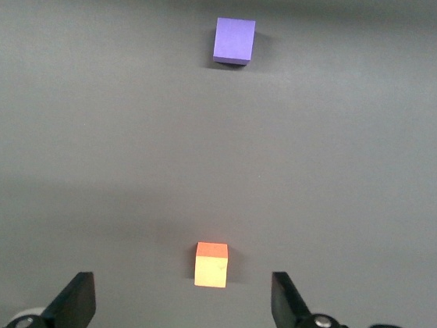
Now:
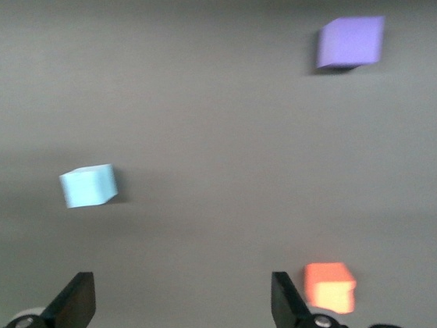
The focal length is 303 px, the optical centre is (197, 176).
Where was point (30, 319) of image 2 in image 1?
on the gripper
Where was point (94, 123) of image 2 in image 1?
[11, 87]
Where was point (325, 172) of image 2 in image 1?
[215, 157]
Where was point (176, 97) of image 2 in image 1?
[87, 73]
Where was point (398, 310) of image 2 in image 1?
hidden
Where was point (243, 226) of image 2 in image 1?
[140, 200]
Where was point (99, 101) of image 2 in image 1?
[18, 68]
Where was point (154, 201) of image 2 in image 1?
[62, 168]
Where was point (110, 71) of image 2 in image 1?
[30, 42]
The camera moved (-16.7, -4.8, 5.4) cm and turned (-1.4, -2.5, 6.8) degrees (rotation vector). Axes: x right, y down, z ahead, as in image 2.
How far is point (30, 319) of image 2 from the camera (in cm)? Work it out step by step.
In image 1: it moves with the camera, so can't triangulate
Depth by eye ≈ 11.3 cm
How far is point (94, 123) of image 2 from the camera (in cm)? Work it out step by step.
In image 1: (11, 87)
Lens distortion: small
With the camera's turn undone = (11, 87) rotated by (1.4, 2.5, -6.8) degrees = (18, 103)
Disparity in x = 18 − 94 = -76 px
Pixels from centre = 18 − 197 = -179 px
Depth = (focal length × move right − pixels from centre × move ahead) / disparity = (303 × (-16.7) − (-179) × 5.4) / (-76) = (-5060.1 − (-966.6)) / (-76) = -4093.5 / (-76) = 53.9 cm
